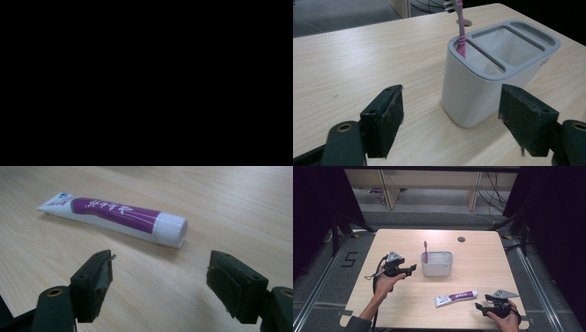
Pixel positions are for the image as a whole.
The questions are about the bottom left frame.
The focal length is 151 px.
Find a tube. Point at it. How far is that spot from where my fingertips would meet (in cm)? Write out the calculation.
Where the fingertips would meet: pixel (158, 257), depth ≈ 11.2 cm
Tube: pixel (114, 218), depth ≈ 14.6 cm
Forward = object depth - fingertip depth = 14.6 - 11.2 = 3.4 cm
Right of the fingertips ≈ -4.0 cm
Down from the fingertips ≈ -3.6 cm
Distance = sqrt(forward^2 + right^2 + down^2) = sqrt(3.4^2 + (-4.0)^2 + (-3.6)^2) = 6.4 cm
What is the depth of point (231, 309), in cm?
7.3
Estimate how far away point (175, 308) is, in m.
0.122
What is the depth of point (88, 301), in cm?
6.7
